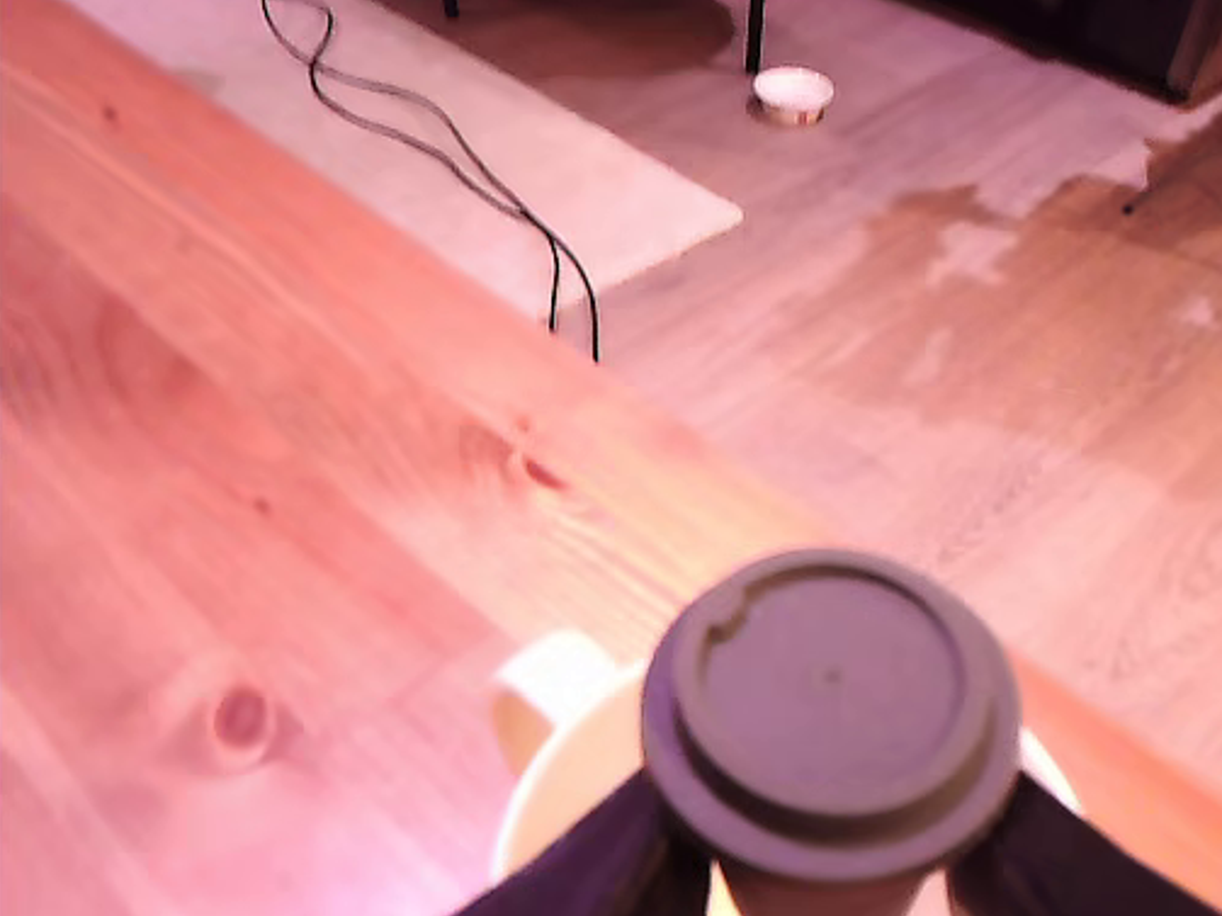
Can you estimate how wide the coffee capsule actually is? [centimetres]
Roughly 4 cm
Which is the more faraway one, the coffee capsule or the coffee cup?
The coffee cup
